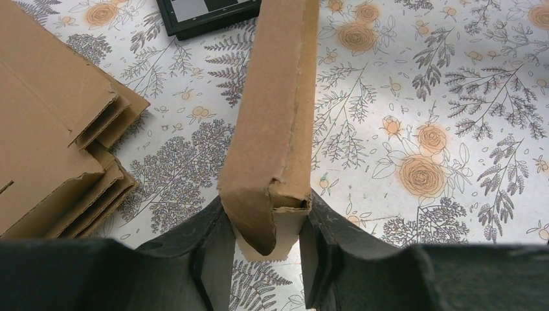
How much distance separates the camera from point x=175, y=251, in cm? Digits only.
6.6

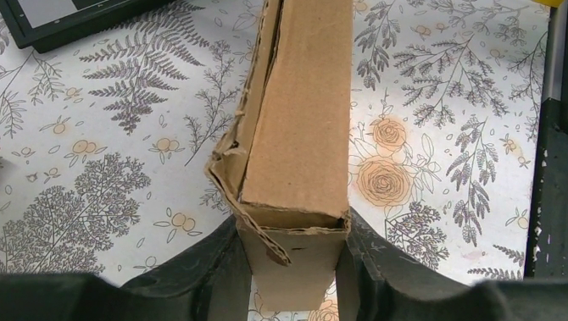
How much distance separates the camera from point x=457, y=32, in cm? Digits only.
33.0

